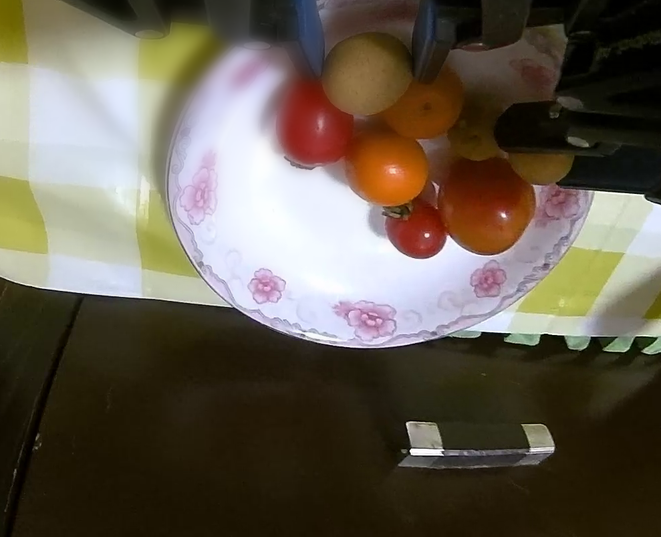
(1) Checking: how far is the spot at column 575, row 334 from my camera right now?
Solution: Somewhere near 32.2 cm.
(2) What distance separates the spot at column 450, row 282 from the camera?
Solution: The camera is 26.0 cm from the spot at column 450, row 282.
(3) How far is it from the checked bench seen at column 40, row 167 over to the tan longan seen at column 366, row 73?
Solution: 17.5 cm
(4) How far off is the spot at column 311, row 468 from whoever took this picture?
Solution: That's 23.9 cm.
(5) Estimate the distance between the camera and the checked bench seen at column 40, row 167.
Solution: 21.3 cm, roughly.
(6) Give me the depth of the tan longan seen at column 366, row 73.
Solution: It's 13.0 cm away.
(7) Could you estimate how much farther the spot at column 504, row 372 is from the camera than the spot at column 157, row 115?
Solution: 10.4 cm farther.
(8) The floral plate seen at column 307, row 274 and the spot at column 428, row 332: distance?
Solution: About 7.1 cm apart.
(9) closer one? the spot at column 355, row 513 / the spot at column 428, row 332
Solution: The spot at column 355, row 513 is closer to the camera.
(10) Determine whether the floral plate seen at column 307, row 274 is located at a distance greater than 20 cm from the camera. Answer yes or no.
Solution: yes
